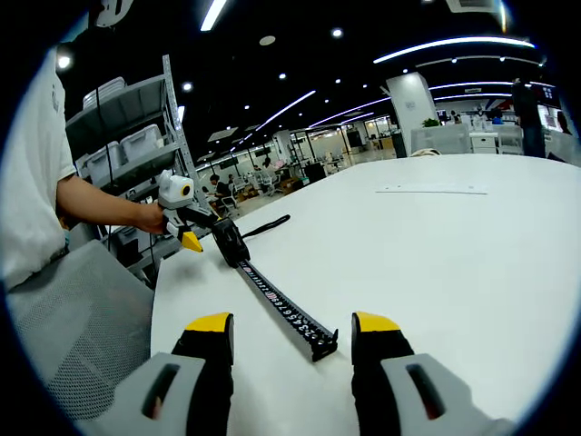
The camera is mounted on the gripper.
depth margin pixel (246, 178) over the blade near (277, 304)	17.5 feet
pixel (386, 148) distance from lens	15.9 feet
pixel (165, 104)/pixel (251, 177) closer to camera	Pixel (165, 104)
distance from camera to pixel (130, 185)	3.6 feet
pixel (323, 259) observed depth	0.9 feet
